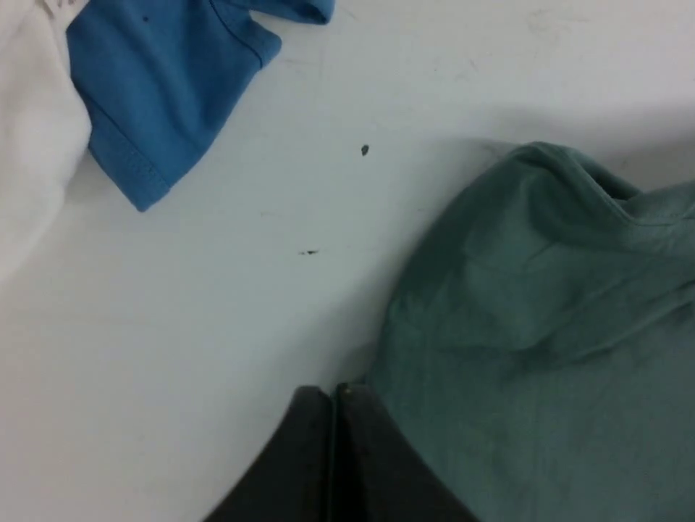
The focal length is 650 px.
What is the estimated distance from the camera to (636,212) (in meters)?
0.287

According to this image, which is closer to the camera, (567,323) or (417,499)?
(417,499)

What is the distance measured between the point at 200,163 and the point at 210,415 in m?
0.100

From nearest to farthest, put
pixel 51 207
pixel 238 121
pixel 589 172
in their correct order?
pixel 51 207
pixel 238 121
pixel 589 172

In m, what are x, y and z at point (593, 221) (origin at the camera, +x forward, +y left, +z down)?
(0.286, -0.105, -0.017)

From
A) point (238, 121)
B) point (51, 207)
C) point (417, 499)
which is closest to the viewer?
point (417, 499)

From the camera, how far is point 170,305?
25.3 centimetres

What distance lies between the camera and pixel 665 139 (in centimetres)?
30.0

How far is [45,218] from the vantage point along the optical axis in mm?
230

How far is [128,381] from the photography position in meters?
0.250

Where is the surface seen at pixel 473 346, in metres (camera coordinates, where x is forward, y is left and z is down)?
(0.281, -0.054, 0.036)

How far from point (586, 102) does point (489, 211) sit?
0.216 feet

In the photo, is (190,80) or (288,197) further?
(288,197)

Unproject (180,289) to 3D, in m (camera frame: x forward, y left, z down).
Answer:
(0.254, 0.065, 0.011)

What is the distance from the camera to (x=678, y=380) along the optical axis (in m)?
0.306

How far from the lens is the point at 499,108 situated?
0.921 ft

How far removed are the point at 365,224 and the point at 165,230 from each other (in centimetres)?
8.1

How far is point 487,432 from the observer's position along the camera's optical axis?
28.2 centimetres

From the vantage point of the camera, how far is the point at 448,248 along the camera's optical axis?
0.277 meters

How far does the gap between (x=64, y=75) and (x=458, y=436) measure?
0.672 ft

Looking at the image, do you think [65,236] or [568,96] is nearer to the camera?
[65,236]

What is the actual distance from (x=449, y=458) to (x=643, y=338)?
0.343ft

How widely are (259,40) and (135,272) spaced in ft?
0.327
